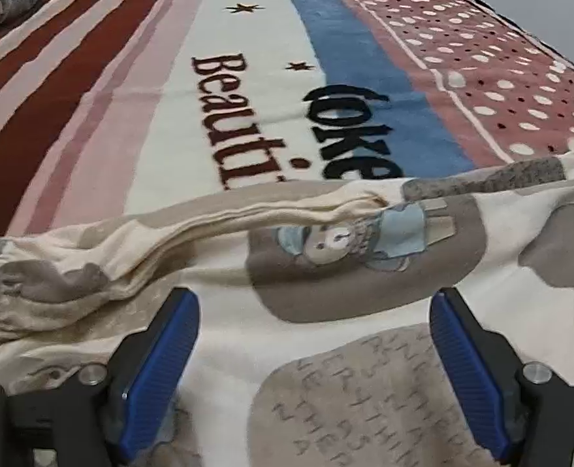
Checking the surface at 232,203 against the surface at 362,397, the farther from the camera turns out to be the surface at 232,203.
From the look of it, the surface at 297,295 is 0.166 m from the camera.
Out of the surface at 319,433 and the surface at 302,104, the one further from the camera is the surface at 302,104.
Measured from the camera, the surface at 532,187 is 0.192 m away.
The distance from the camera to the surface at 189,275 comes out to 0.163 m.
